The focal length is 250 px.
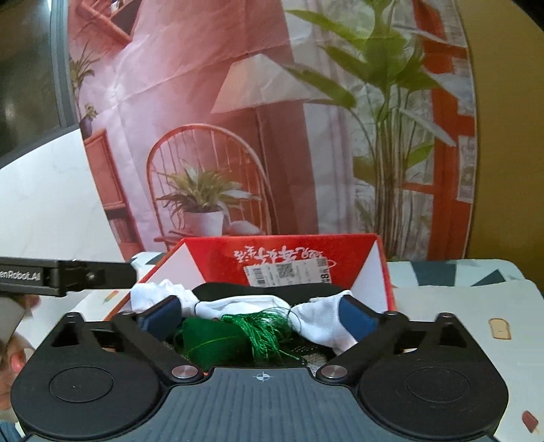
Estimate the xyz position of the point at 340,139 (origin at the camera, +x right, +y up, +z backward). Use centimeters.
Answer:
(17.5, 21.4, -50.7)

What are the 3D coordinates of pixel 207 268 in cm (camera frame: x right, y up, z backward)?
(-9.1, -5.5, -42.9)

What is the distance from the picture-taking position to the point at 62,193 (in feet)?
3.009

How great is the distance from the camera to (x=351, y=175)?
1.770 feet

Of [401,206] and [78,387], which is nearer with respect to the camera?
[78,387]

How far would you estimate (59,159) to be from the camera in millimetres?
873

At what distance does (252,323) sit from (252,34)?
22.85 inches

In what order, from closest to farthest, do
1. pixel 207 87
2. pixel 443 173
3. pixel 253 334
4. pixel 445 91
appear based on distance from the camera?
pixel 253 334 < pixel 445 91 < pixel 443 173 < pixel 207 87

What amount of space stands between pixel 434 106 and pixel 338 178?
288 millimetres

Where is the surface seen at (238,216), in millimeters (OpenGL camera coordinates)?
(-61, 56, -703)

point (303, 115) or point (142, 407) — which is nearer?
point (142, 407)

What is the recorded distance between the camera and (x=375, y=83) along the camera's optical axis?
412mm

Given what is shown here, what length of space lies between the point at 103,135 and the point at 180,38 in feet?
1.510

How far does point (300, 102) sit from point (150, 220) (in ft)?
2.101

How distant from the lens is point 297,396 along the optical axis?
48 mm

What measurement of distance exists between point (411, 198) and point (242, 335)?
48.6cm

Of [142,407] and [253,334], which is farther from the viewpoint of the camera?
[253,334]

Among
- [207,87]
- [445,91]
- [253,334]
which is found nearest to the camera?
[253,334]

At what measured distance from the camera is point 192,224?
77.9 centimetres

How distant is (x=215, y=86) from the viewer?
53.6 cm

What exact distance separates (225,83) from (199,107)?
0.325 feet

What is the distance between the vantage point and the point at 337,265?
350 millimetres

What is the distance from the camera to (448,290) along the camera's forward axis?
1.131 ft
